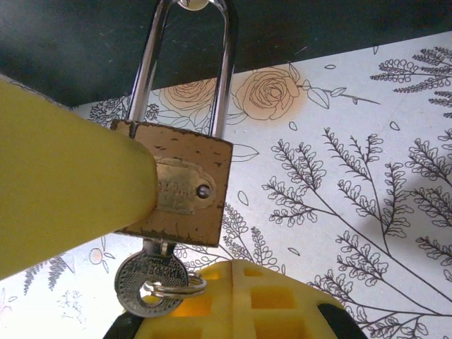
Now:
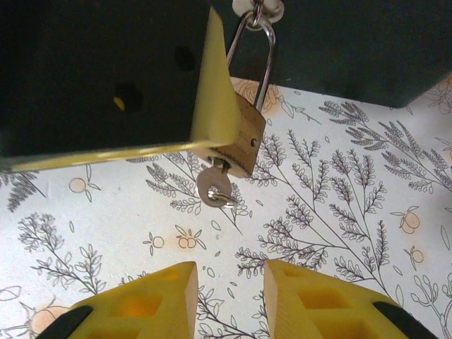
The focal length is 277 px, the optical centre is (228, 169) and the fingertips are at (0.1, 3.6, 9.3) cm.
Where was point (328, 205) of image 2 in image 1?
[415, 241]
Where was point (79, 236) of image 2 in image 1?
[102, 312]
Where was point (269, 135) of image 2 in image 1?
[295, 146]
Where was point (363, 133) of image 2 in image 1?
out of view
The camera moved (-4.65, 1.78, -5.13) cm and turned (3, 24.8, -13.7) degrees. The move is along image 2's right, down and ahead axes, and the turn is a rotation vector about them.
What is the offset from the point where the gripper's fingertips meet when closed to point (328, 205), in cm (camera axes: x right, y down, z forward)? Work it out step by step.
In image 1: (415, 241)
Lens distortion: small
Corrected for the turn = (415, 241) rotated by (-3, -24.8, 13.7) degrees = (256, 268)
Shift in x = 256 - 328 = -72 px
Pixels from centre = 256 - 228 = 28 px
Depth = (focal length × move right - pixels from centre × move ahead) / shift = (277 × (-4.65) - 28 × (-5.13)) / (-72) = (-1288.05 - (-143.64)) / (-72) = -1144.41 / (-72) = 15.9 cm
Right of the camera = (x - centre x) × depth / focal length = (328 - 228) × 15.9 / 277 = 5.7 cm
Down from the camera = (y - centre y) × depth / focal length = (205 - 169) × 15.9 / 277 = 2.1 cm
Offset = (right, down, depth) - fingertips = (5.7, 2.1, 15.9) - (0.1, 3.6, 9.3) = (5.6, -1.5, 6.6) cm
Between the fingers? no
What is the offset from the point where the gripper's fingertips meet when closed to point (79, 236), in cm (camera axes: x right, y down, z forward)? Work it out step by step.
In image 1: (102, 312)
Lens distortion: small
Corrected for the turn = (102, 312) rotated by (-3, -24.8, 13.7) degrees = (-159, 331)
Shift in x = -159 - 79 = -238 px
Pixels from centre = -159 - 228 = -387 px
Depth = (focal length × move right - pixels from centre × move ahead) / shift = (277 × (-4.65) - (-387) × (-5.13)) / (-238) = (-1288.05 - 1985.31) / (-238) = -3273.36 / (-238) = 13.8 cm
Right of the camera = (x - centre x) × depth / focal length = (79 - 228) × 13.8 / 277 = -7.4 cm
Down from the camera = (y - centre y) × depth / focal length = (236 - 169) × 13.8 / 277 = 3.3 cm
Offset = (right, down, depth) - fingertips = (-7.4, 3.3, 13.8) - (0.1, 3.6, 9.3) = (-7.5, -0.3, 4.5) cm
Between the fingers? no
